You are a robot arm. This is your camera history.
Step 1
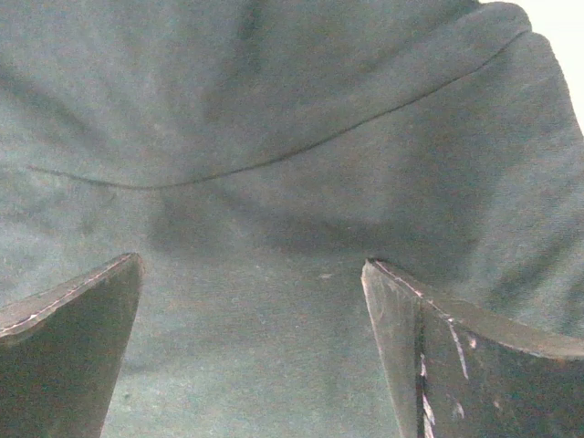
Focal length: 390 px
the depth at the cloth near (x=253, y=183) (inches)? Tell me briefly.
It's 6.1 in away.
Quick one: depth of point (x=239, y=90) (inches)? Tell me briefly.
That's 5.7 in.
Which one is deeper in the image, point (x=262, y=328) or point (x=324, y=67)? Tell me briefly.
Point (x=262, y=328) is farther.
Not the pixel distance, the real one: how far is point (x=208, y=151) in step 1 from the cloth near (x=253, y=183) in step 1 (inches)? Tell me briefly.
Approximately 0.9 in.
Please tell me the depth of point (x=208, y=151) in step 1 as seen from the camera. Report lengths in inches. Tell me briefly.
Depth: 6.1 in.
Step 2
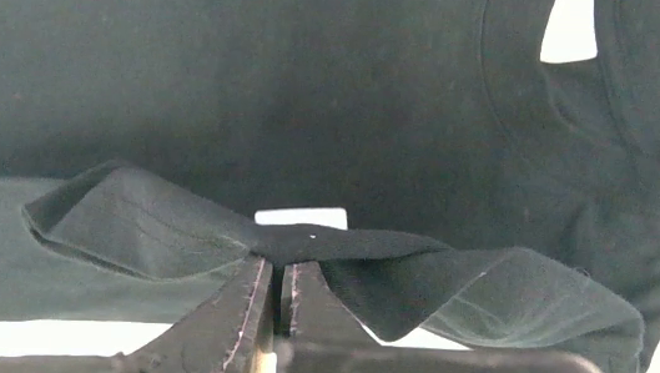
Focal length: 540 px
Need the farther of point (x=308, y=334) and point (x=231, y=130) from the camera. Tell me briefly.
Point (x=231, y=130) is farther.
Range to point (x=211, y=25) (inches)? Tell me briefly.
Roughly 8.3 in from the viewpoint.
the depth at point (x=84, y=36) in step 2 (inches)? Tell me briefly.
Depth: 8.2 in.
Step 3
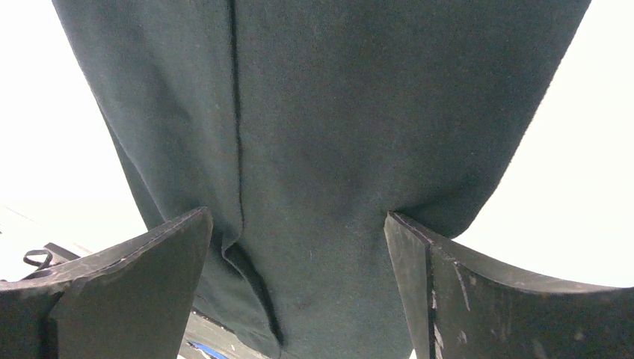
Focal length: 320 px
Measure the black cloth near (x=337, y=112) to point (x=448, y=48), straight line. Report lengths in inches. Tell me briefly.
It comes to 1.8 in.
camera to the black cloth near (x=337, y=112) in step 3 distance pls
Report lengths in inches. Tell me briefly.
5.0 in or so.
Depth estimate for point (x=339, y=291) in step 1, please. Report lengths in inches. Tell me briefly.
It's roughly 6.5 in from the lens.
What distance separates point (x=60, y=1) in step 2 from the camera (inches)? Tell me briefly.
That's 8.1 in.
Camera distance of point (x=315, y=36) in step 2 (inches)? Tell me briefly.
About 8.5 in from the camera.
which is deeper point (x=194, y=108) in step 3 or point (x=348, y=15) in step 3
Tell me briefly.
Looks like point (x=194, y=108) in step 3.
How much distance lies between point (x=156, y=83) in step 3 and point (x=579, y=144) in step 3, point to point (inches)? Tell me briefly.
Somewhere around 7.2 in.
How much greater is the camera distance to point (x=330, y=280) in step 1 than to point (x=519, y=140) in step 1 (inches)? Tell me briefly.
The gap is 1.3 in.
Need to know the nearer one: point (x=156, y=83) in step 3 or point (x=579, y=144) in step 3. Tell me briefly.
Should be point (x=579, y=144) in step 3.
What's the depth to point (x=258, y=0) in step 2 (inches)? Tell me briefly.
8.3 in from the camera.
